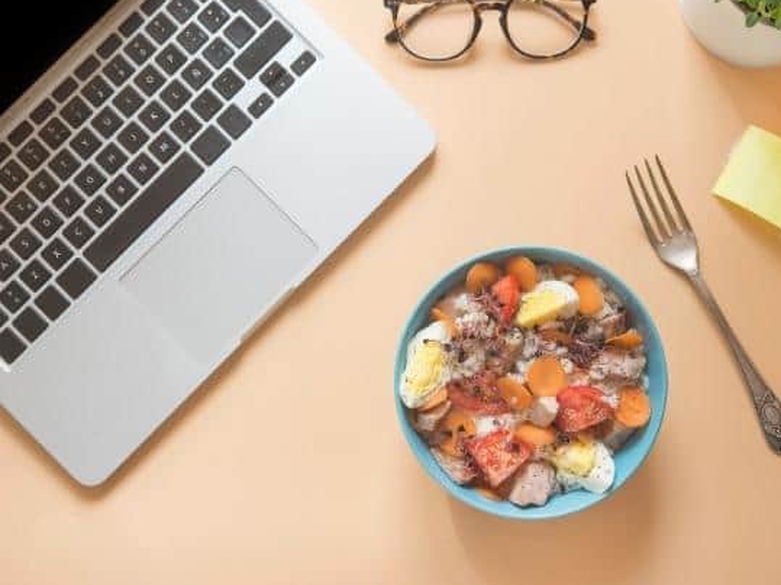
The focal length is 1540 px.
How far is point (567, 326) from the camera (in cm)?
90.1
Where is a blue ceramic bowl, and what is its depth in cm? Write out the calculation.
Location: (622, 458)
Edges: (431, 290), (636, 469)
Span in pixels = √((636 - 431)² + (469 - 290)²) = 272 px
Actual span ≈ 15.7 cm
Depth = focal length · actual span / span in pixels = 1540 · 15.7 / 272 = 88.9 cm
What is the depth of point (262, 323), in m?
0.940
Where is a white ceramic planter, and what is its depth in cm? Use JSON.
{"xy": [732, 25], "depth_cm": 91.6}
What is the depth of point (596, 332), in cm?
89.3
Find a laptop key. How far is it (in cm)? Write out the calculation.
Location: (142, 212)
Edges: (92, 262), (194, 161)
Span in pixels = √((194 - 92)² + (262 - 161)²) = 144 px
Actual span ≈ 8.7 cm
Depth = focal length · actual span / span in pixels = 1540 · 8.7 / 144 = 93.0 cm
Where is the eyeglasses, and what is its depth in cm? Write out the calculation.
Location: (464, 20)
Edges: (393, 23), (587, 19)
Span in pixels = √((587 - 393)² + (23 - 19)²) = 194 px
Actual span ≈ 12.1 cm
Depth = focal length · actual span / span in pixels = 1540 · 12.1 / 194 = 96.1 cm
